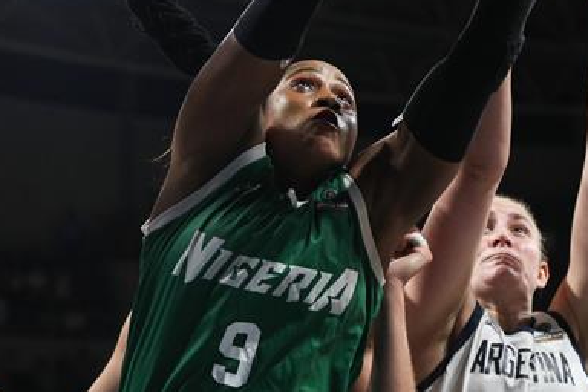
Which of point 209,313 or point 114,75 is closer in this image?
point 209,313

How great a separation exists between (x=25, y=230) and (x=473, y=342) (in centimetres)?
1796

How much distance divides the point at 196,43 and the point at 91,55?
17828mm

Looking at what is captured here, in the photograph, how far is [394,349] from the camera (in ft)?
11.0

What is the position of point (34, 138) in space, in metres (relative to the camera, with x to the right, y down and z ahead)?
(-3.54, -0.78, 21.68)

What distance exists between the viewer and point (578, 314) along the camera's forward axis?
417cm

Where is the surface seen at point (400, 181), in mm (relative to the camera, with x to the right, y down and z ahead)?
(207, -28, 3077)

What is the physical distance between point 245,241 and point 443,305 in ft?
3.46

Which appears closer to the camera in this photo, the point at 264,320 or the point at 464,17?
the point at 264,320

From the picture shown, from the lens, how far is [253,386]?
9.38ft

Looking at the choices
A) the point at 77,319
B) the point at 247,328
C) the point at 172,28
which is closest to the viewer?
the point at 247,328

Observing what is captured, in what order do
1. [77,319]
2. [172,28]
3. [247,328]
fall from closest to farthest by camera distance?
1. [247,328]
2. [172,28]
3. [77,319]

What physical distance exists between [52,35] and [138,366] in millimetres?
18534

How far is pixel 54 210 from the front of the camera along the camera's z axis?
71.8ft

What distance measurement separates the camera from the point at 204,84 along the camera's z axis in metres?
2.92

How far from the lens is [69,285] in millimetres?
20013

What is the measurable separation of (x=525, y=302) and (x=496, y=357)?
20 cm

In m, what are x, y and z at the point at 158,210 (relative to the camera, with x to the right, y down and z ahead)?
(-0.26, 0.03, 3.05)

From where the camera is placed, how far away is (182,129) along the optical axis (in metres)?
2.98

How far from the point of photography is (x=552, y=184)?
2294 centimetres

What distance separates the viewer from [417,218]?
312cm

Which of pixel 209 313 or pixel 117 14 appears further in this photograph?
pixel 117 14

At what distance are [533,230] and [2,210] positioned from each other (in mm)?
17680
